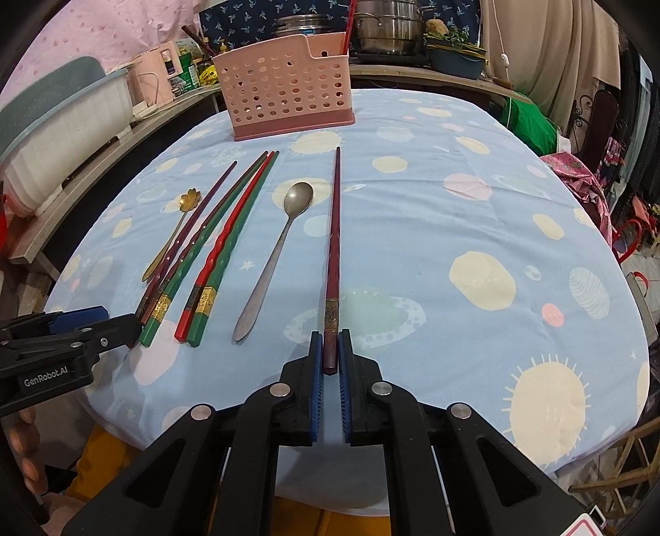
The distance from the camera to point (342,190) is 21.1 cm.
The dark maroon chopstick at (333,256) lies at a distance from point (300,200) of about 6.5 cm.
Point (463,148) sits 24.9 cm from the camera.
In the real scene, point (527,402) and point (463,148) are separated by 27.6 cm, point to point.
The distance between the camera and the dark maroon chopstick at (333,256) comes out to 16.2 cm.
With point (376,443) set to zero depth, point (236,277) sits at 9.8 cm.
Point (236,277) and point (249,336) sit about 4.6 cm from each other.
